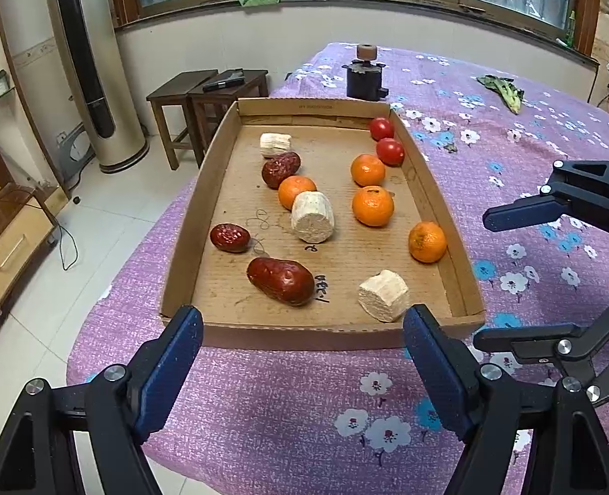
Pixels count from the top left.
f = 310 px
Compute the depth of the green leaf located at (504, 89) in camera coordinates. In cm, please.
about 49.6 cm
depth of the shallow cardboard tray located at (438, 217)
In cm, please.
about 24.9 cm
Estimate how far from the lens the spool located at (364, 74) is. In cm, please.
about 41.8 cm
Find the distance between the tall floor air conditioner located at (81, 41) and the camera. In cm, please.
about 103.5 cm
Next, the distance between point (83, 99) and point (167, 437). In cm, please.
about 188.8 cm
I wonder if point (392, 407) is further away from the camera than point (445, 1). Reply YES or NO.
NO
